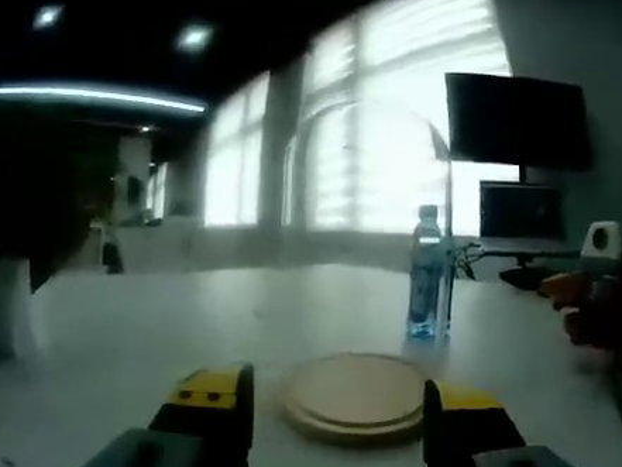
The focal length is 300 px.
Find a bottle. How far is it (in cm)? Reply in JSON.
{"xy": [428, 249], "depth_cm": 45.1}
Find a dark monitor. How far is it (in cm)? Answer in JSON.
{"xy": [509, 120], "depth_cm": 96.4}
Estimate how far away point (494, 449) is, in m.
0.059
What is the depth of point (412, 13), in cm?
166.0
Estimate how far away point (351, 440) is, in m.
0.199
